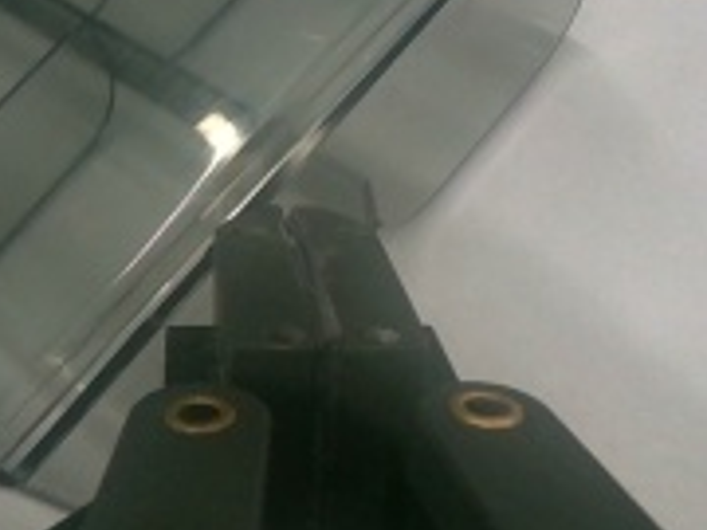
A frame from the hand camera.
Straight-line distance, the surface at [575, 151] to the surface at [697, 296]: 0.031 m.
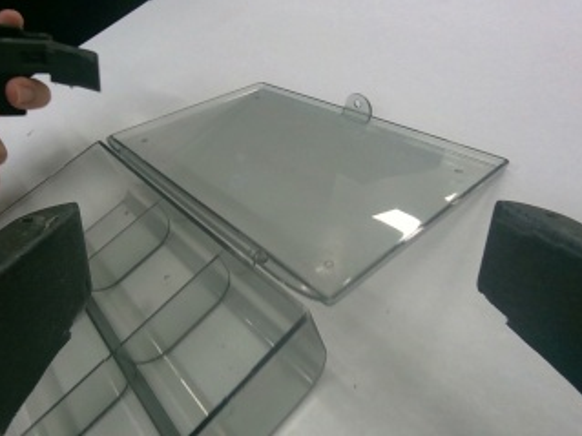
Straight-line distance, the surface at [435, 20] to the surface at [280, 411]: 0.286 m.
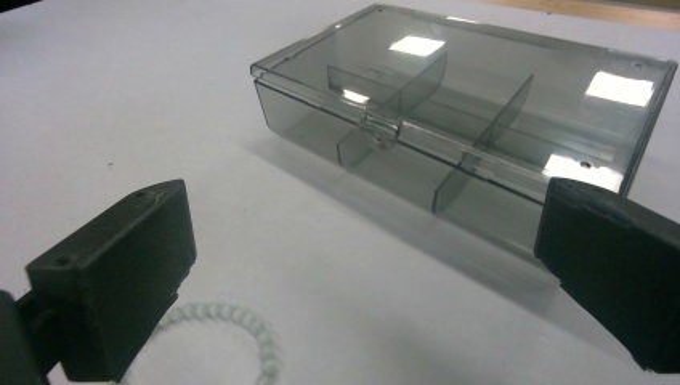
Straight-line distance, the surface at [505, 267] to the surface at [133, 252]: 0.150 m.
